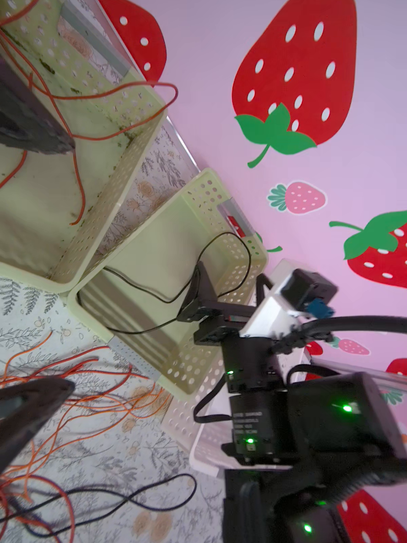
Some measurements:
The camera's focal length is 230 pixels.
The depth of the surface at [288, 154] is 393 mm.
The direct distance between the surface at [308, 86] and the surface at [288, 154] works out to 93 mm.
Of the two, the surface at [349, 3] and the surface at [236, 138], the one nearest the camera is the surface at [349, 3].
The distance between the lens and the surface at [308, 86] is 322 mm.
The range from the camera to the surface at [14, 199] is 260 mm.
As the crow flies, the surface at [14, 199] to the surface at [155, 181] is 201 mm.
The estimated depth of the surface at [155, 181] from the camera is 395 mm.
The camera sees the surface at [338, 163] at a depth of 367 mm.
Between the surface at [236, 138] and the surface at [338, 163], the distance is 167 mm.
